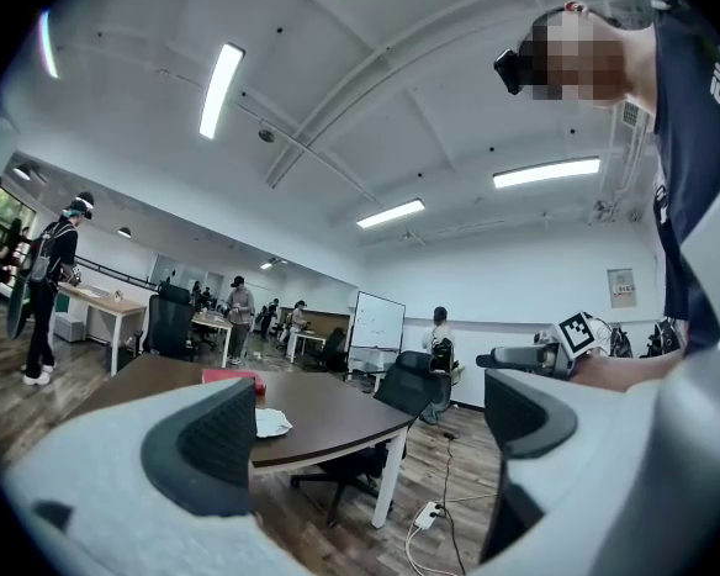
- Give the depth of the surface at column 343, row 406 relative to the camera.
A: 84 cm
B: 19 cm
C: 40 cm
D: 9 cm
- A
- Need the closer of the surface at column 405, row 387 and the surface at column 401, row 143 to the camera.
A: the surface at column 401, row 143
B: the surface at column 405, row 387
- B
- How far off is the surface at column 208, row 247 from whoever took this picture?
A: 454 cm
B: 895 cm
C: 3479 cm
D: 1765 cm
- A
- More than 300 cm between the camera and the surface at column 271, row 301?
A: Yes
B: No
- A
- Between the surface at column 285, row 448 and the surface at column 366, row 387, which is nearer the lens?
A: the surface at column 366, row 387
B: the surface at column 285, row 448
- B
